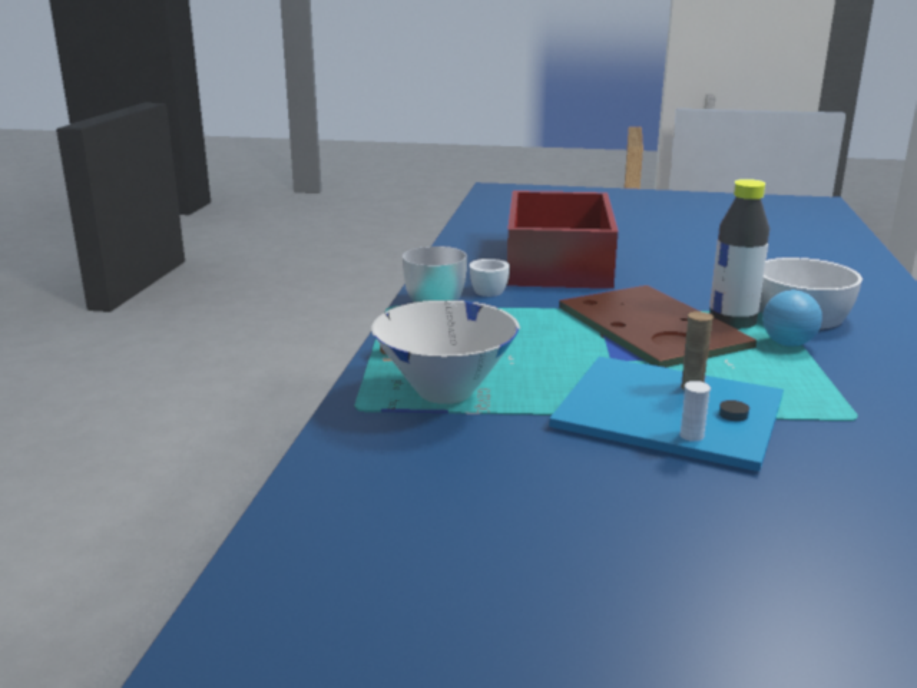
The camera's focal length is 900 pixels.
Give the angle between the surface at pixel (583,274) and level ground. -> 90 deg.
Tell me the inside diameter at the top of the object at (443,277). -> 0.070 m.
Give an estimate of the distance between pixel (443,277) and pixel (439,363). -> 0.265 m.
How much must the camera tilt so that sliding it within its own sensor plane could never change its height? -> 67 deg.
